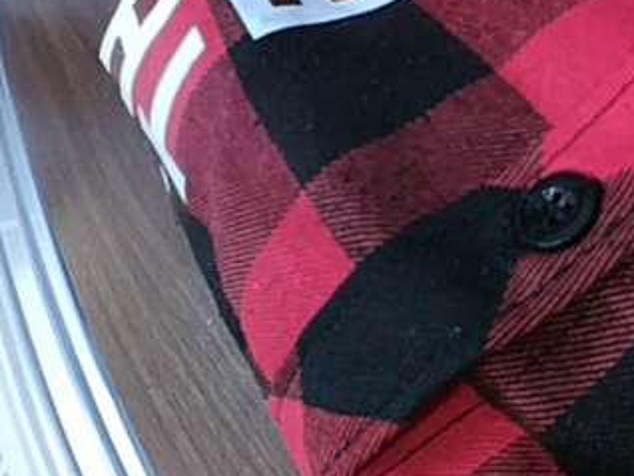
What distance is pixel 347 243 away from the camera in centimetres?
10.3

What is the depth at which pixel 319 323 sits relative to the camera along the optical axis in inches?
4.14

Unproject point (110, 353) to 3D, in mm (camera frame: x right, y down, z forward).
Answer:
(-79, 44, 247)

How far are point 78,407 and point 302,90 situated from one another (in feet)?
0.636

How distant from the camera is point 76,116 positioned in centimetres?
28.7

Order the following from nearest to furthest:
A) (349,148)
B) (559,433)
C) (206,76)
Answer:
(559,433), (349,148), (206,76)

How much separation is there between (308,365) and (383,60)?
0.183ft

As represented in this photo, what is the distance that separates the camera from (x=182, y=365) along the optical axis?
8.56 inches

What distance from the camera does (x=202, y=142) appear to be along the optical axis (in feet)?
0.434

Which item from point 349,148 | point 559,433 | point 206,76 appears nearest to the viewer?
point 559,433

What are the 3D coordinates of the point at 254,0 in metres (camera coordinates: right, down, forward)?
(-0.014, -0.048, 0.134)

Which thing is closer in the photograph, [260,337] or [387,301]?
[387,301]

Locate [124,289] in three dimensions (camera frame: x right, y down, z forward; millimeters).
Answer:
(-71, 19, 244)

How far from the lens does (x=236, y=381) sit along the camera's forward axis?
7.86 inches

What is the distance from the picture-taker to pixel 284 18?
13.0cm

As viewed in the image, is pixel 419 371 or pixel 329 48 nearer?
pixel 419 371

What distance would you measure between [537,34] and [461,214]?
0.037m

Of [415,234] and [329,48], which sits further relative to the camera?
[329,48]

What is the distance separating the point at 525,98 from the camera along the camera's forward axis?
0.337 feet

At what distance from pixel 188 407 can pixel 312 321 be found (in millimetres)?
122

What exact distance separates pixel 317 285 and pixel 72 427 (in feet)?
0.647

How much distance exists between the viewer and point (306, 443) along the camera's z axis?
0.108 m
